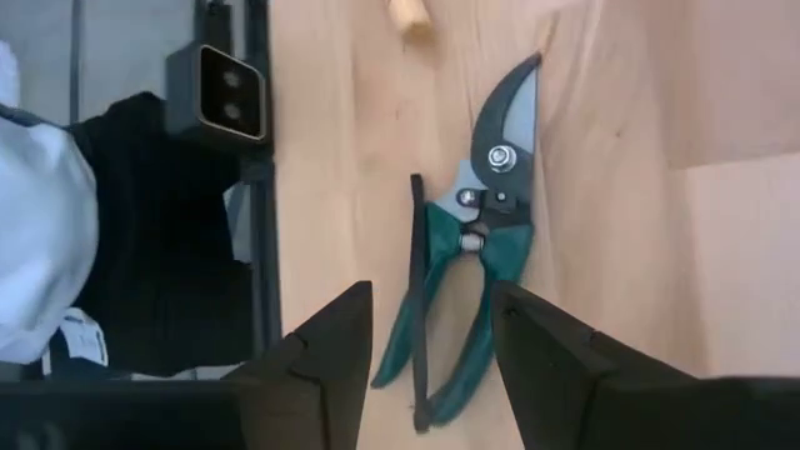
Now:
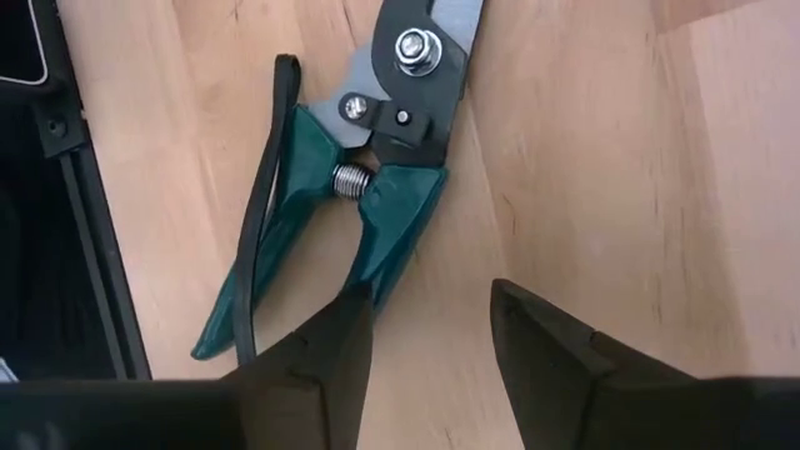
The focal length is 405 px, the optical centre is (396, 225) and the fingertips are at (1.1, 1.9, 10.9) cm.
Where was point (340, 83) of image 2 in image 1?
[455, 182]
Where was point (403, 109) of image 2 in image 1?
[500, 191]
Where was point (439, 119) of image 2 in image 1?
[524, 198]
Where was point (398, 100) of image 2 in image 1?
[493, 188]
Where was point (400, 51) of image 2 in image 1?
[492, 159]
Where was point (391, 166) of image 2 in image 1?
[497, 228]
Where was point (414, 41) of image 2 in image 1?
[500, 153]
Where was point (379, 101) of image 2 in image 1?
[482, 191]
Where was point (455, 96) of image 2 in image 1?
[529, 180]
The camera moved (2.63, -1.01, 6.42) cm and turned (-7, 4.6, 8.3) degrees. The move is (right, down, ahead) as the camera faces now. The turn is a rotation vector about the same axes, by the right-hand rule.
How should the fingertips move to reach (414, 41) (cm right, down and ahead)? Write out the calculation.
Same point in image 1: (500, 153)
Lens distortion: small
With the camera's turn undone = (500, 153) rotated by (7, -4.6, -8.3) degrees = (454, 90)
Shift in y = 90 - 41 = 49 px
Pixels from centre = 90 - 225 = -135 px
Depth = (focal length · move down - pixels from centre · move ahead) / shift = (405 · (-1.01) - (-135) · 6.42) / 49 = (-409.05 - (-866.7)) / 49 = 457.65 / 49 = 9.3 cm
Right of the camera = (x - centre x) · depth / focal length = (414 - 396) · 9.3 / 405 = 0.4 cm
Down from the camera = (y - centre y) · depth / focal length = (41 - 225) · 9.3 / 405 = -4.2 cm
From the fingertips = (right, down, depth) - fingertips = (0.4, -4.2, 9.3) - (1.1, 1.9, 10.9) = (-0.7, -6.1, -1.6) cm
Between the fingers? no
